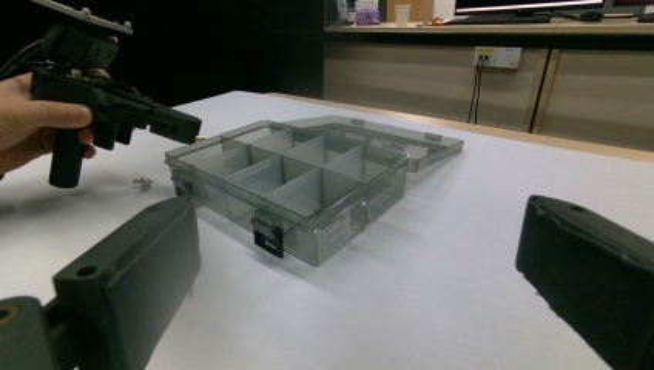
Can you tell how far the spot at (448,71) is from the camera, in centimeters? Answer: Estimated at 149.0 cm.
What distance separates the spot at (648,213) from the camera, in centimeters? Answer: I'd estimate 26.7 cm.
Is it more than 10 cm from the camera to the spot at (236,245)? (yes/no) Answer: yes
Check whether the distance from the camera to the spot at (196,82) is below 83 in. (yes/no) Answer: yes
